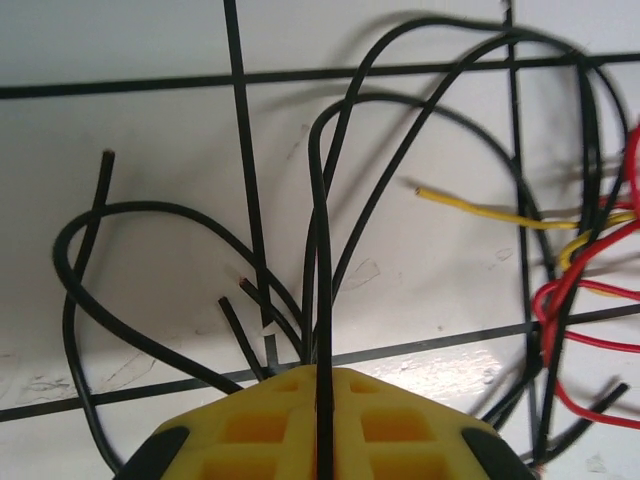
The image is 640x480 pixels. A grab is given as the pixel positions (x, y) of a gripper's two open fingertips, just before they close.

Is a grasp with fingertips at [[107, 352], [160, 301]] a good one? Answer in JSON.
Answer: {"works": true}

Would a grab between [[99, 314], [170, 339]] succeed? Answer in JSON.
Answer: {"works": false, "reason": "too_narrow"}

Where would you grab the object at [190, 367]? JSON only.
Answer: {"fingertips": [[103, 359], [165, 294]]}

